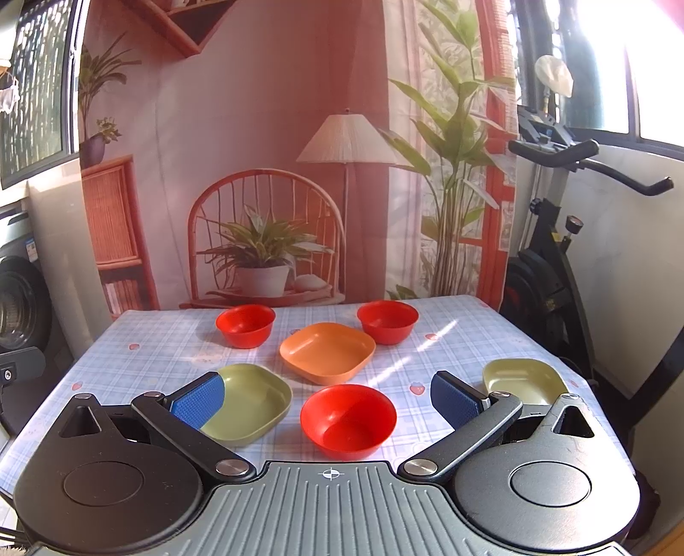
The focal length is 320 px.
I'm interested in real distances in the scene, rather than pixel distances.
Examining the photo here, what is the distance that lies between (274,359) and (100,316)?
119.8 cm

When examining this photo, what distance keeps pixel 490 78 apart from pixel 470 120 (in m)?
0.155

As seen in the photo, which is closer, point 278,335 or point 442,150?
point 278,335

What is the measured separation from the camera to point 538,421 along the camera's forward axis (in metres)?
0.077

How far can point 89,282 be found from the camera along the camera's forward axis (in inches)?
46.00

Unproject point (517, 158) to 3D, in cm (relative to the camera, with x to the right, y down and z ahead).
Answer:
(53.5, -39.9, 73.0)

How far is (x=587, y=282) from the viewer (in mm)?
874

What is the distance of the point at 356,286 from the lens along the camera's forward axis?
88.2 centimetres

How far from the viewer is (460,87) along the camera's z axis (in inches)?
25.27

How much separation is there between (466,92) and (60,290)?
1826 mm

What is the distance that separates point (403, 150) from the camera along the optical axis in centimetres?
71.6

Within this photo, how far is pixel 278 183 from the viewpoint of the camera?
2.398 ft

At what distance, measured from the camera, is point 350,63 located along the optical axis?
0.609 m

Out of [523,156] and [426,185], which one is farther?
[426,185]

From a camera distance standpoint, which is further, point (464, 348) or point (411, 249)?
point (411, 249)

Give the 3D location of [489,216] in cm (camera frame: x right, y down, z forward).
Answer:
(45.4, -23.1, 80.0)

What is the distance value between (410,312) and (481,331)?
0.166 meters

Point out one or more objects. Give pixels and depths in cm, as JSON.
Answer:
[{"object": "blue-checked tablecloth", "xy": [141, 364], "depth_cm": 53.9}]
